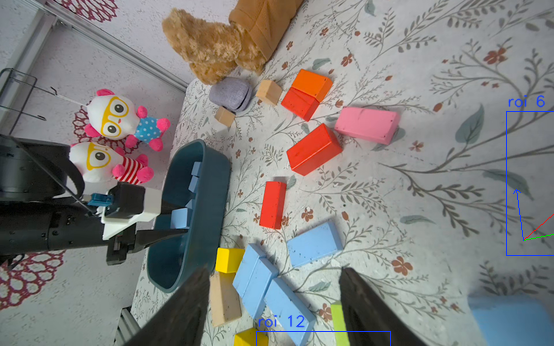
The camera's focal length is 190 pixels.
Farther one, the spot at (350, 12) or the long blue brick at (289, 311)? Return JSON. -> {"result": "spot at (350, 12)"}
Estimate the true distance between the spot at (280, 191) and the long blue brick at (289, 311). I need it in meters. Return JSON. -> {"result_m": 0.130}
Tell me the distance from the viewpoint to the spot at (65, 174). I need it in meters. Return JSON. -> {"result_m": 0.234}
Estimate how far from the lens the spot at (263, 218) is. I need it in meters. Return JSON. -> {"result_m": 0.272}
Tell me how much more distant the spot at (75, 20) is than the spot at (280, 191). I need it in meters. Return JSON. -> {"result_m": 0.282}
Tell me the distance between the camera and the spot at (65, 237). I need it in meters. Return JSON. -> {"result_m": 0.236}
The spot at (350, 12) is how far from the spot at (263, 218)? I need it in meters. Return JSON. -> {"result_m": 0.306}
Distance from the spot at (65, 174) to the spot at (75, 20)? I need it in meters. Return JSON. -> {"result_m": 0.601}
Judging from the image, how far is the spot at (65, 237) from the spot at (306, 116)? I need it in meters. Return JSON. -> {"result_m": 0.336}
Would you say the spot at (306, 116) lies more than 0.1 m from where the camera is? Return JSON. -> {"result": true}
